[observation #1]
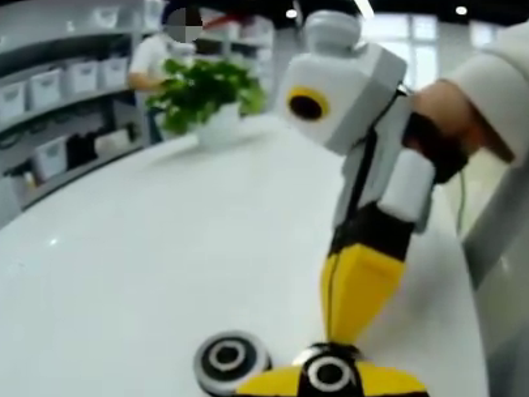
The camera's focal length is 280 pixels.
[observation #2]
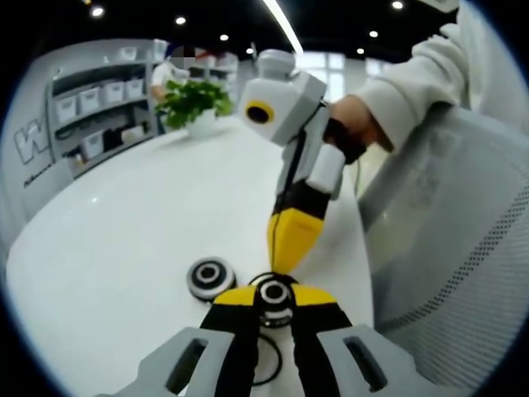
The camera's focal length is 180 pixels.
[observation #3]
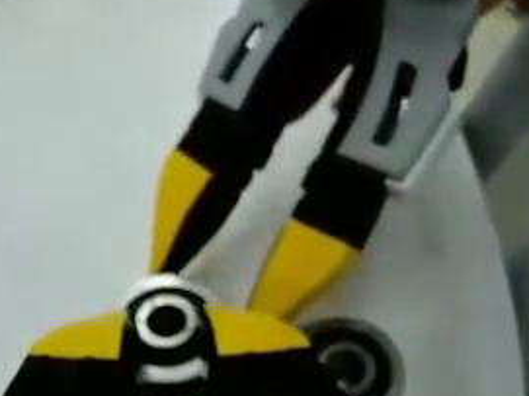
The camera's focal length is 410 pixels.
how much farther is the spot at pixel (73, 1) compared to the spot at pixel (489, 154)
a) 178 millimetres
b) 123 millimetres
a
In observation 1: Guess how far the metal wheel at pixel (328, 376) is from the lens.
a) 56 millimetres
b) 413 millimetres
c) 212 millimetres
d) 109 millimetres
d
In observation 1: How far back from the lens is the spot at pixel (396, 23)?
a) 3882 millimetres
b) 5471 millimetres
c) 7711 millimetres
a
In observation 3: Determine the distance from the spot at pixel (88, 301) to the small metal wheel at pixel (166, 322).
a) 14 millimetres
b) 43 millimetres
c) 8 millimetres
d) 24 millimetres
b
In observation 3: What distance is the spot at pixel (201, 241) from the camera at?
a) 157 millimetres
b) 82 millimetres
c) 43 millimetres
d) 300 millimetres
a
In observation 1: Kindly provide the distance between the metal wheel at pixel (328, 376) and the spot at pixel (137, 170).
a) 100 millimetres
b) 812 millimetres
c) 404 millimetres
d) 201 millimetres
b
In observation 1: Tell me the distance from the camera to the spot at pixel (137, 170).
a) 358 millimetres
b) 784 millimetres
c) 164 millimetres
b
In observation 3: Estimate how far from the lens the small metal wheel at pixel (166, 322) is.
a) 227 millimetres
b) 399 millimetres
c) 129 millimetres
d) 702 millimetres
c
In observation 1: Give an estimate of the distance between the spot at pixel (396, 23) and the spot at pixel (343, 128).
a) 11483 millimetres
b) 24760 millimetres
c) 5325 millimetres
c
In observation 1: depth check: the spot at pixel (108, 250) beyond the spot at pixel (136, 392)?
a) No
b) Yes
b
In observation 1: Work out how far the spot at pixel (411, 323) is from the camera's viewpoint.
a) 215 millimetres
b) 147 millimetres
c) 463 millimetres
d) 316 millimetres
b
